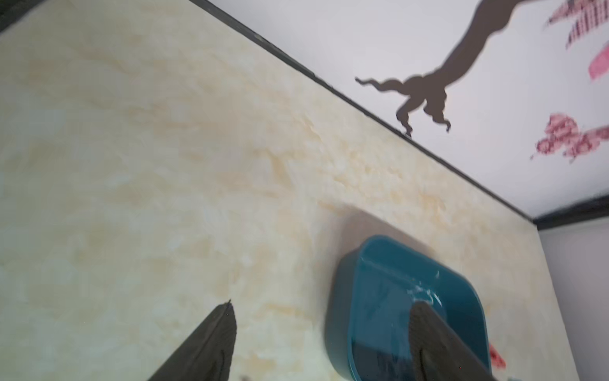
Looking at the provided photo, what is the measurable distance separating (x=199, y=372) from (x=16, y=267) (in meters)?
0.255

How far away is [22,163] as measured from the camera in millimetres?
248

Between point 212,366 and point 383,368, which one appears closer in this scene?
point 212,366

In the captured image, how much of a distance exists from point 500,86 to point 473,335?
0.409m

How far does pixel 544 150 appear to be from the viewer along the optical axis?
0.566m

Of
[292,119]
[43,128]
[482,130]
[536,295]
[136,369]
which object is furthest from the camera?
[536,295]

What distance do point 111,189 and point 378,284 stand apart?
1.144 ft

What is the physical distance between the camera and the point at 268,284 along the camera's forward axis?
0.316m

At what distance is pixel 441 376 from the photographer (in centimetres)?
7.5

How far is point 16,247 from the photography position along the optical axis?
231mm

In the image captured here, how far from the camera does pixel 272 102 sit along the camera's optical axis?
1.353 ft

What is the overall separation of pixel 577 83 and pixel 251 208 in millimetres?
602

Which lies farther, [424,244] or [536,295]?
[536,295]

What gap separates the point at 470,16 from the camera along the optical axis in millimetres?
382

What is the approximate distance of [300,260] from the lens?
1.132 ft

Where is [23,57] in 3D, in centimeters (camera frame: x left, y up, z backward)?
(28.9, 12.8, -27.5)

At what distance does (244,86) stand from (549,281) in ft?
2.780

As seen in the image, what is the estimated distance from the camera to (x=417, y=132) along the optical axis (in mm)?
573

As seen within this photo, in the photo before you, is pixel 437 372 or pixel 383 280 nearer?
pixel 437 372

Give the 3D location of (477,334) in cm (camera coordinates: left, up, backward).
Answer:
(-25.7, -19.9, -38.9)

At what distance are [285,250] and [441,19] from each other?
40.9cm

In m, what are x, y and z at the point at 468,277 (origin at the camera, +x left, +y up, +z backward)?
(-0.319, -0.157, -0.503)

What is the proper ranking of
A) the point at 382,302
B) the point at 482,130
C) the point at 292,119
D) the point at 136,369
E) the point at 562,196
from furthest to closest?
the point at 562,196, the point at 482,130, the point at 292,119, the point at 382,302, the point at 136,369
